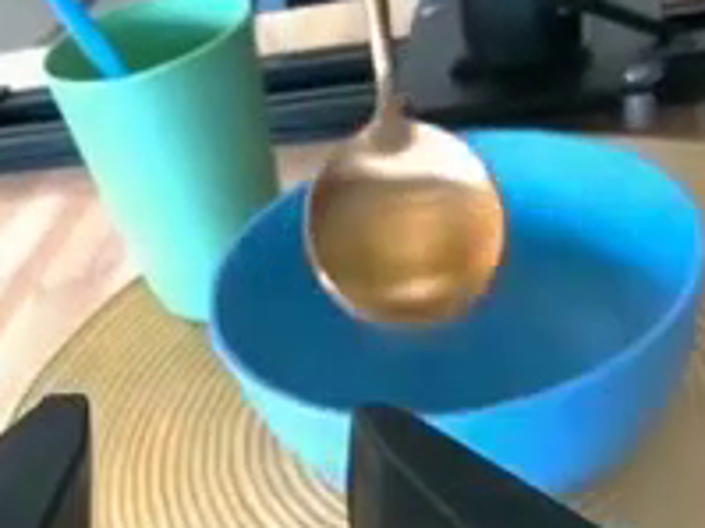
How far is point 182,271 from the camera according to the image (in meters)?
0.470

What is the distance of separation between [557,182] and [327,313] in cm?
9.0

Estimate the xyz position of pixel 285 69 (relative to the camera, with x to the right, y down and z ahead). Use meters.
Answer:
(-0.040, -0.110, 0.652)

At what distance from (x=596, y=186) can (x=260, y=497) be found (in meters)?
0.153

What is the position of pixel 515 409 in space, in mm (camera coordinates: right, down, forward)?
(39, 37, 302)

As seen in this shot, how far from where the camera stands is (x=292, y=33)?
736 millimetres

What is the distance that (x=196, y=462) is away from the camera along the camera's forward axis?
419 millimetres

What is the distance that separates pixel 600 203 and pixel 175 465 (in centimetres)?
17.4

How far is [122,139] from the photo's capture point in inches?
16.73

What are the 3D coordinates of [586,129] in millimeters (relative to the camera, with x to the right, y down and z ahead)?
(102, -61, 548)

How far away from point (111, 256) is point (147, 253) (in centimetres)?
9.8

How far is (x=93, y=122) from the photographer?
16.63 inches

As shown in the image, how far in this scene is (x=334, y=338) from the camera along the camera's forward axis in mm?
408

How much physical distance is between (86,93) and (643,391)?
0.218m

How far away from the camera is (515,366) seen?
407mm

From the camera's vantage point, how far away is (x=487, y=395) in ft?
1.318

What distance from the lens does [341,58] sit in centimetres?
64.6
